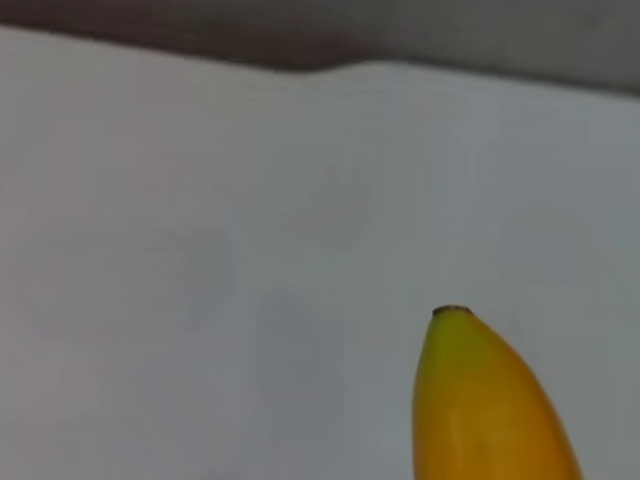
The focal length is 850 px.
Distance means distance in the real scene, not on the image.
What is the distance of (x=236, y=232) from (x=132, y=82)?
12.0 centimetres

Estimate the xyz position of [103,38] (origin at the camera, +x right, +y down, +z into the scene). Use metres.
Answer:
(-0.136, -0.127, 0.543)

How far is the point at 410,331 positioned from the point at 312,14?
19.4 centimetres

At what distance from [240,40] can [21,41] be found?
0.13m

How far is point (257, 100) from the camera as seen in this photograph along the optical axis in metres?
0.50

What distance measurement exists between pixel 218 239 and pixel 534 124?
19.3cm

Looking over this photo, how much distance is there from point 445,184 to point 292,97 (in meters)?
0.10

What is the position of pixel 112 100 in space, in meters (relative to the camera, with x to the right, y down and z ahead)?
(-0.120, -0.081, 0.500)

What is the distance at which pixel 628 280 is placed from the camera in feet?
1.50

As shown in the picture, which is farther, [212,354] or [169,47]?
[169,47]

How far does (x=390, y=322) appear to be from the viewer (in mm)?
430

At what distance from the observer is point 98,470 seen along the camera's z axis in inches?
14.52

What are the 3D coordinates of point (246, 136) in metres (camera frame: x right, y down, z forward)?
(-0.042, -0.059, 0.490)

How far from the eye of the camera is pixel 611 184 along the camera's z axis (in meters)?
0.48

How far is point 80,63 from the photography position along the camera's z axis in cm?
51.2

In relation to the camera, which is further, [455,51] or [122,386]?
[455,51]

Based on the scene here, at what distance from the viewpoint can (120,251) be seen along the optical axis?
44.3 centimetres

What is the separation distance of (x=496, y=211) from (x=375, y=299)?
9.0 centimetres

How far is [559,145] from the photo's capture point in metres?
0.49

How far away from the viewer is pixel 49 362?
40.3 centimetres
